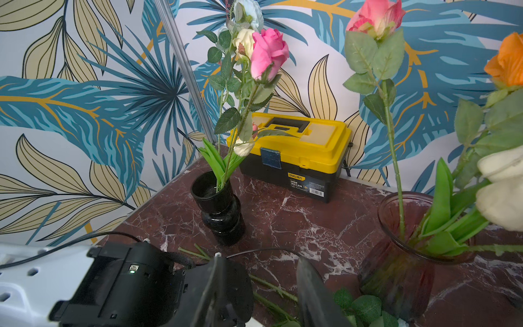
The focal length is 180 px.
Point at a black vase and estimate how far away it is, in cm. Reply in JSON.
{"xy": [220, 206], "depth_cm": 42.1}
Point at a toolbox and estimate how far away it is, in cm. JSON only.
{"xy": [298, 162], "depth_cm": 49.0}
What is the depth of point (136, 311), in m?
0.173
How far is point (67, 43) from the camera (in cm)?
50.8
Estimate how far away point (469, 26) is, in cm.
33.0
